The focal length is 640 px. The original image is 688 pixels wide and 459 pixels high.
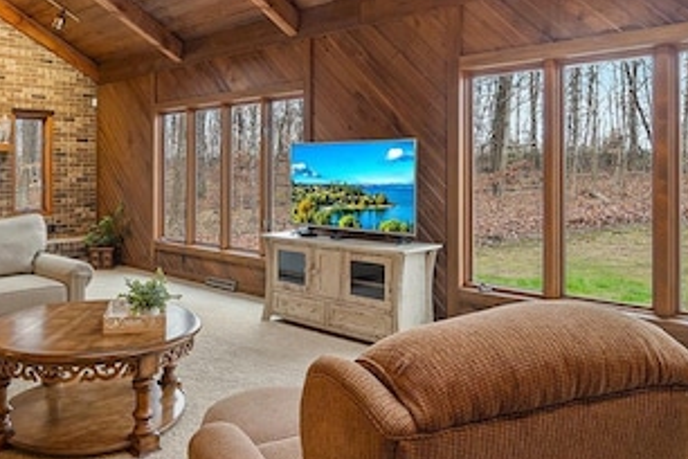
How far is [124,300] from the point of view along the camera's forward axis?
10.5ft

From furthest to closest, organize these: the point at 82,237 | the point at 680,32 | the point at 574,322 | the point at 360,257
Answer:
the point at 82,237, the point at 360,257, the point at 680,32, the point at 574,322

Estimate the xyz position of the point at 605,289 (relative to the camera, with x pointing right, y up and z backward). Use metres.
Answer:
(1.60, -0.35, -4.44)

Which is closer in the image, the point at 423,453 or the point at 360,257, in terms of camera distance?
the point at 423,453

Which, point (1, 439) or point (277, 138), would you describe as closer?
point (1, 439)

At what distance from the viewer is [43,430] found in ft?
9.30

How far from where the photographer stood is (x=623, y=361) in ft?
3.71

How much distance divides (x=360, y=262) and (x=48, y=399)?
2351 millimetres

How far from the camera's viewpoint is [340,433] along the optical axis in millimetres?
981

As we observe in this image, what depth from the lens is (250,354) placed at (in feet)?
14.1

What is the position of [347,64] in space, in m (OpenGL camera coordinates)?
(0.00, 1.40, -5.34)

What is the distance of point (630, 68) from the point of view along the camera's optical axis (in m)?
4.23

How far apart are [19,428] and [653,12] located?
412cm

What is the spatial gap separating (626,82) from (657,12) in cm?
45

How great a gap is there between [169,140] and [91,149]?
1.44 metres

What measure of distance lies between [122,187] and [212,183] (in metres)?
1.61

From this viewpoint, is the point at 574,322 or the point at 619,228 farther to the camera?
the point at 619,228

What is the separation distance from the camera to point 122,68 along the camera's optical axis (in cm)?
740

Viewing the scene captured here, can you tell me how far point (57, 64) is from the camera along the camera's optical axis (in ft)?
24.4

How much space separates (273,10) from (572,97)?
2476mm

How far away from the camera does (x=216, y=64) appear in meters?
6.40

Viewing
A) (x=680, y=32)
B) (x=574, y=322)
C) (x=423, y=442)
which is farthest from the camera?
(x=680, y=32)

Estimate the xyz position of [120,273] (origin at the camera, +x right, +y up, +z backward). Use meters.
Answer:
(-2.68, -0.52, -7.26)
